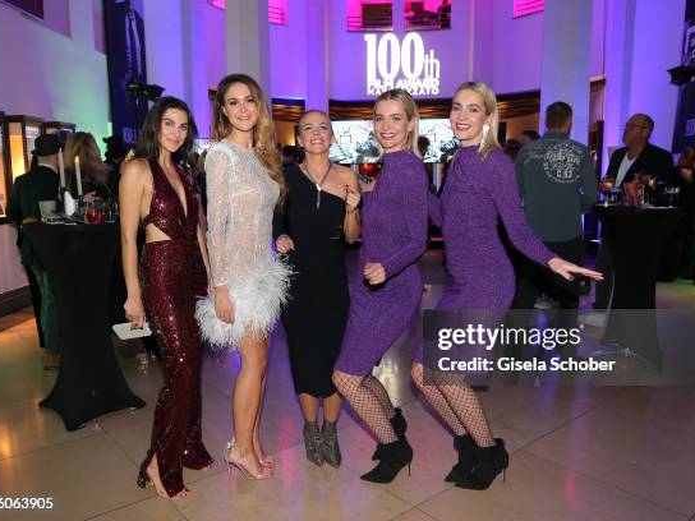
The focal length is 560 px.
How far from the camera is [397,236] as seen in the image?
226 centimetres

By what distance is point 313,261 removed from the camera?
2.47 metres

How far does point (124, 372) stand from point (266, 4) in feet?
22.0

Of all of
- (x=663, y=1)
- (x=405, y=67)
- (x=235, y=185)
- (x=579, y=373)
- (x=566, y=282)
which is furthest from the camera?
(x=405, y=67)

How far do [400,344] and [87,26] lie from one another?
661cm

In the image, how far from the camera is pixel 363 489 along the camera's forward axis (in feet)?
8.10

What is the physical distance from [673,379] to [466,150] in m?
2.54

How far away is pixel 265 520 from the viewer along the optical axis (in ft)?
7.37

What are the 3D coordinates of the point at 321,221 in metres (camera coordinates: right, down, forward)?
(-0.11, -0.17, 2.44)

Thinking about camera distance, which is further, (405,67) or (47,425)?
(405,67)

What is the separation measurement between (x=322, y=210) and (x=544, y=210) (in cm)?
175

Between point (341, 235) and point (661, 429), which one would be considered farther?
point (661, 429)

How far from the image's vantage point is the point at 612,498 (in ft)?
7.75

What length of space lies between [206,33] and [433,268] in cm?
850

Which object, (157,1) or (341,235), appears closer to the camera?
(341,235)

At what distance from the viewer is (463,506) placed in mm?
2326

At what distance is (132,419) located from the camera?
3.24 meters

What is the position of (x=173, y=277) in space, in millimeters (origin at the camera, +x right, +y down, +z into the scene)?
(-723, 71, 2333)

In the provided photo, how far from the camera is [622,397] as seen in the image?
3461 mm

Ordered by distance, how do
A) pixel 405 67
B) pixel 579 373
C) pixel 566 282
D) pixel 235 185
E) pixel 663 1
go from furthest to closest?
pixel 405 67, pixel 663 1, pixel 579 373, pixel 566 282, pixel 235 185

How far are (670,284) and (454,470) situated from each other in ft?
18.6

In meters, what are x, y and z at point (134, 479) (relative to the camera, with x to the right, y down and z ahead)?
(-0.98, 1.01, 2.60)

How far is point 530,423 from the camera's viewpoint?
3.10 metres
